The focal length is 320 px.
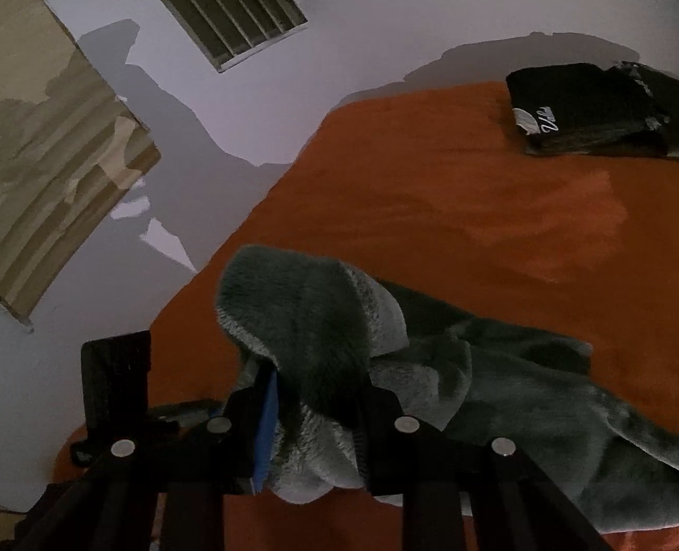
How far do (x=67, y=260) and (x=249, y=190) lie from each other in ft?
2.01

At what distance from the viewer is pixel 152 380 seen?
0.63 meters

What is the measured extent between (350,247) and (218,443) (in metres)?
0.57

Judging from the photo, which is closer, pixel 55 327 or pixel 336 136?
pixel 55 327

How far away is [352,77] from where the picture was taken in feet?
4.12

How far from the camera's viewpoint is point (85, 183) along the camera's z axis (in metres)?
0.58

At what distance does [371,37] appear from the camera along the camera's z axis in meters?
1.04

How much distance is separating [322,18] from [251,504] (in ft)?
5.15

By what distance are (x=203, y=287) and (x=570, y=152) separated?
0.93 meters

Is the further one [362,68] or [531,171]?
[362,68]

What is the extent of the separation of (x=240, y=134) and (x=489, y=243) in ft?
2.77

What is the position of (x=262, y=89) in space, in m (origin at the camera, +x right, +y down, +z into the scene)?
(-0.260, -0.663, 0.977)

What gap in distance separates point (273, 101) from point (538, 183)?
0.92 metres

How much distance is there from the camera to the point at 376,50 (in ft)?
3.57

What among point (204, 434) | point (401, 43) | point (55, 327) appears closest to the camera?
point (204, 434)

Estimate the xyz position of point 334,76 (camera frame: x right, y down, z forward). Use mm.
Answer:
(-4, -878, 1222)

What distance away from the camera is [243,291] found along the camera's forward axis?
4.78 inches

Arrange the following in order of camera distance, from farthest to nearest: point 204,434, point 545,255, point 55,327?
point 55,327 > point 545,255 > point 204,434

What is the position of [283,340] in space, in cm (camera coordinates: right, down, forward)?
(-2.0, 2.3, 11.3)

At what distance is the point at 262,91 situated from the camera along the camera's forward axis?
979 mm

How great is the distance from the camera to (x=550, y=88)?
0.51 m

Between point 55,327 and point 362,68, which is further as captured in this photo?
point 362,68

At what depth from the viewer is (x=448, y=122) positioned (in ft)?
2.51
